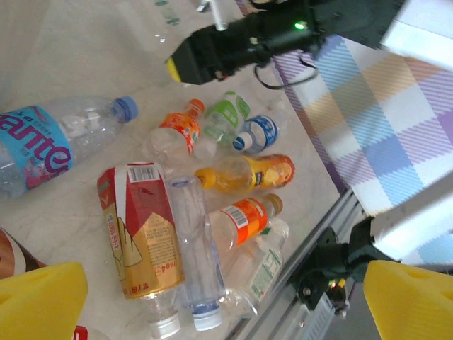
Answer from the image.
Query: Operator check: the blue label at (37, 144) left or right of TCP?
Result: I'd say left.
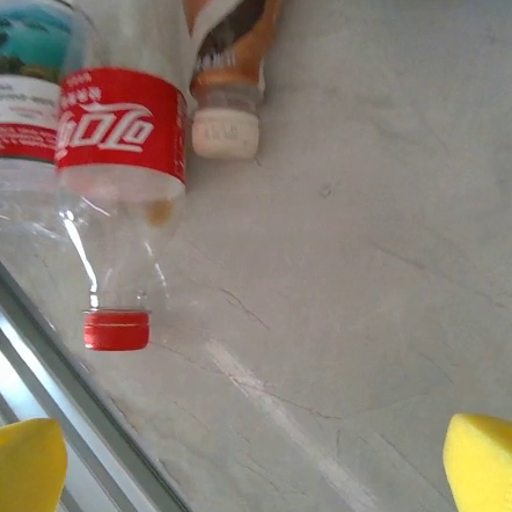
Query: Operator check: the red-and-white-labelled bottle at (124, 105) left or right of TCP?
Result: I'd say left.
